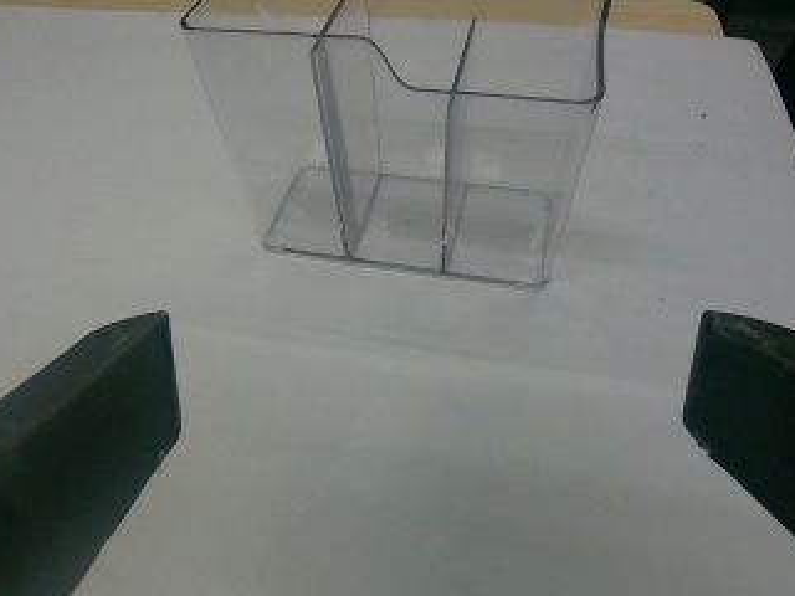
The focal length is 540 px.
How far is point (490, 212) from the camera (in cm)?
19.2
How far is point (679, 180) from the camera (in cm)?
25.6
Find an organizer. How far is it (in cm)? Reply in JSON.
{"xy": [403, 108], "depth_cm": 16.7}
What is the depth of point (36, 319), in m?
0.227
